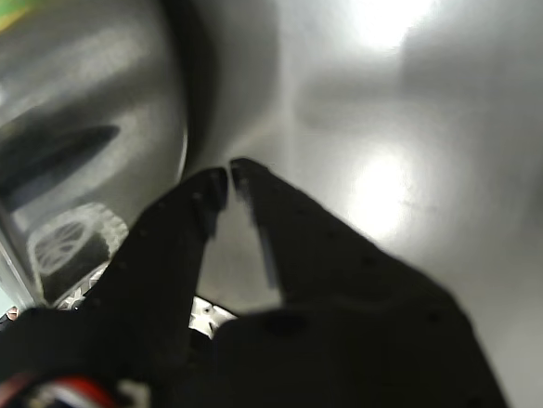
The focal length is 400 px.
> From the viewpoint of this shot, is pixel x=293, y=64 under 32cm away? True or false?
True
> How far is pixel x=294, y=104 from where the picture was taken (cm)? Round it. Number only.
14
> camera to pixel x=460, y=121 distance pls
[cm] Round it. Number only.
11
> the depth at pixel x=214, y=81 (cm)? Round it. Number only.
15
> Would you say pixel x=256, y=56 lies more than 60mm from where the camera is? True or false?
True
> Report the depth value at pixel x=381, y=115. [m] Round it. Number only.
0.12
